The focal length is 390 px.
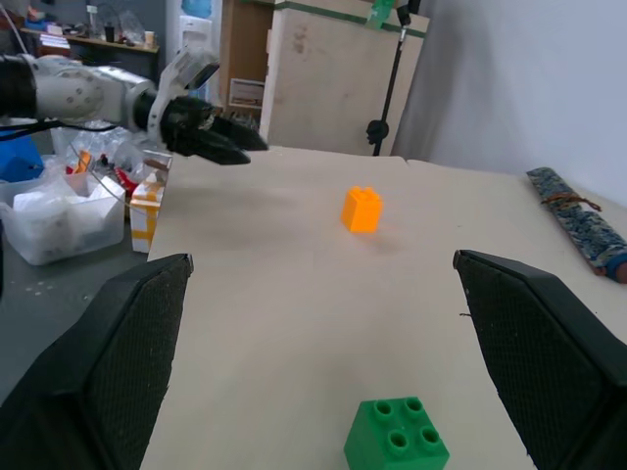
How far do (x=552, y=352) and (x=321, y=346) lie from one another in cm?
20.6

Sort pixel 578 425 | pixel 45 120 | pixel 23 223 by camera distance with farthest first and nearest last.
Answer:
1. pixel 23 223
2. pixel 45 120
3. pixel 578 425

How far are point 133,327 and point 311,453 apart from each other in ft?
0.529

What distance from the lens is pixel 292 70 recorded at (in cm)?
115.9

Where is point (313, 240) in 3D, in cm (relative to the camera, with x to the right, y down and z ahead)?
(0.5, 0.8, 39.1)

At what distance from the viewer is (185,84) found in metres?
0.398

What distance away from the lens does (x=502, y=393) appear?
0.081 metres

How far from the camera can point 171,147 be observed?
1.321 feet

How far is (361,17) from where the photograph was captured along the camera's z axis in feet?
3.698

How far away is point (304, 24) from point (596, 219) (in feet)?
2.984

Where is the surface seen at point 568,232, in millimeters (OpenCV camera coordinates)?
(349, 1, 519)

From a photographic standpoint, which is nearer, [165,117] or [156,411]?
[156,411]

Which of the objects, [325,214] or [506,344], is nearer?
[506,344]

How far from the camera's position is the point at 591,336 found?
0.204ft

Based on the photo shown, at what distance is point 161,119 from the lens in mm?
392

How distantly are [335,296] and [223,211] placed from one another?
0.162 metres

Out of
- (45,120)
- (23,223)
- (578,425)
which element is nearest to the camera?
(578,425)

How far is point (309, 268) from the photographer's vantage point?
34.4cm

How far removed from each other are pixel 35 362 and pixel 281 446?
0.548 ft

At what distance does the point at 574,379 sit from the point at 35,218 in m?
1.334

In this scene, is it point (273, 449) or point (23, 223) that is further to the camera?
point (23, 223)

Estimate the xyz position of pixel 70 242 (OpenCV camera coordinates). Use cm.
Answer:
(-75.4, 3.3, 121.3)

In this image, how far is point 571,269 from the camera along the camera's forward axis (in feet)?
1.411
